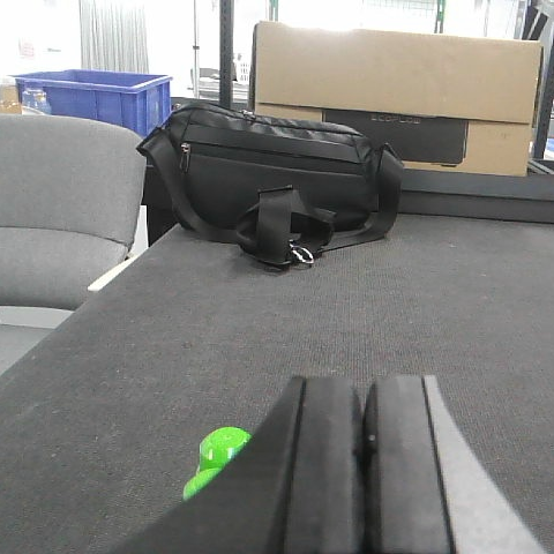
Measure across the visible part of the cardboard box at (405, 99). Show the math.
Actual size ≈ 45.4 cm
Opposite edges: (251, 88), (533, 109)
Size in pixels = √((533 - 251)² + (109 - 88)²) = 283 px
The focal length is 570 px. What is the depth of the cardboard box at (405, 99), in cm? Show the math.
Depth = focal length · actual size / size in pixels = 570 · 45.4 / 283 = 91.4 cm
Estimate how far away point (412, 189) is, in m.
0.929
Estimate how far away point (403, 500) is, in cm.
7.4
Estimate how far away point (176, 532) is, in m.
0.066
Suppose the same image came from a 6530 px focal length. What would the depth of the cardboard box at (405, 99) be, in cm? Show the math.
Depth = focal length · actual size / size in pixels = 6530 · 45.4 / 283 = 1047.6 cm
